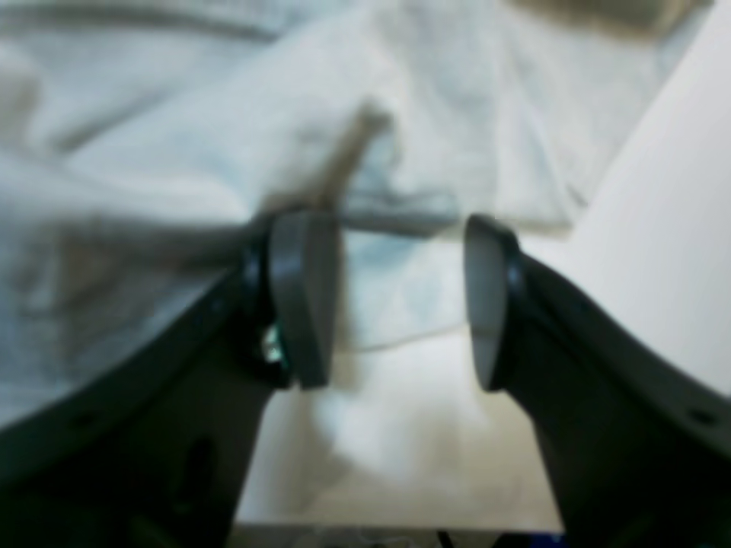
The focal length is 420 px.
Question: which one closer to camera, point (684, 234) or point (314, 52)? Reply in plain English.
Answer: Looks like point (314, 52).

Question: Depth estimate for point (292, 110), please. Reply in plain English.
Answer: 0.111 m, roughly.

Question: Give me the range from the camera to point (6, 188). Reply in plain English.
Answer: Close to 0.103 m.

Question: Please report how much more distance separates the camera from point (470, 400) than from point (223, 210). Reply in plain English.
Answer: It's 0.058 m farther away.

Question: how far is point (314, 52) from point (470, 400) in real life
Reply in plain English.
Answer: Roughly 0.141 m.

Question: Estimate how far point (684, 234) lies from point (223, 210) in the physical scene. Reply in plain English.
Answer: ~0.190 m

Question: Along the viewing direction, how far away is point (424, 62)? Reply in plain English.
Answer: I'd estimate 0.118 m.

